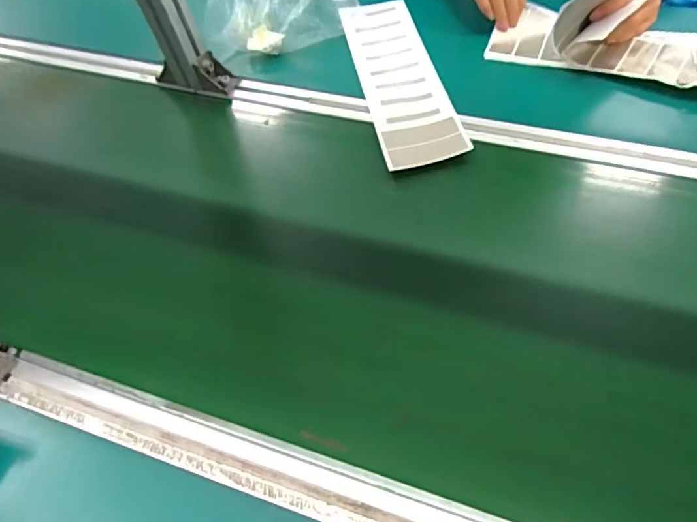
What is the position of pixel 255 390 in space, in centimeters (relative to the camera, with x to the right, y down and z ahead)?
(-8.5, 12.0, 46.8)

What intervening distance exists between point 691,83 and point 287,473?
2.089 ft

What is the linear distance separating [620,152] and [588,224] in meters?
0.090

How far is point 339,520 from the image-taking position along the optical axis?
37.9 centimetres

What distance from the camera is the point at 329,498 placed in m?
0.390

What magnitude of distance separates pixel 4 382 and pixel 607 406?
1.845ft

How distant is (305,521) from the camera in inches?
15.13

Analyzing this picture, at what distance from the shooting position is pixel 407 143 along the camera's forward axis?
24.29 inches

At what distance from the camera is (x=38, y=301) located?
1.973 feet

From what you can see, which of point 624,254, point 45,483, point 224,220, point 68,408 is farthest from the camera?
point 224,220

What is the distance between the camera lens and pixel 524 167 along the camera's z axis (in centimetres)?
57.9

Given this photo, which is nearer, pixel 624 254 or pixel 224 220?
pixel 624 254

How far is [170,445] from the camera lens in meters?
0.444

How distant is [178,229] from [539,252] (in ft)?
1.348

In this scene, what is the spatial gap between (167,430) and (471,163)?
0.428 meters

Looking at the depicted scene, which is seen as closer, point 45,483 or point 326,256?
point 45,483

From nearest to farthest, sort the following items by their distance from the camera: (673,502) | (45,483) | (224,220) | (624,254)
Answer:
(673,502) → (45,483) → (624,254) → (224,220)

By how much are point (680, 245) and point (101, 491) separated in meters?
0.618

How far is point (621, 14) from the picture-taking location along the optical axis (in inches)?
24.72

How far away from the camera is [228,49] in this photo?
31.27 inches

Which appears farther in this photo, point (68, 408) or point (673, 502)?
point (68, 408)

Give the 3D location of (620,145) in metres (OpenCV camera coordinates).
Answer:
(0.309, -0.130, 0.557)

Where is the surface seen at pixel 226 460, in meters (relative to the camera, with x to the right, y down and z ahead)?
(-0.102, 0.170, 0.427)
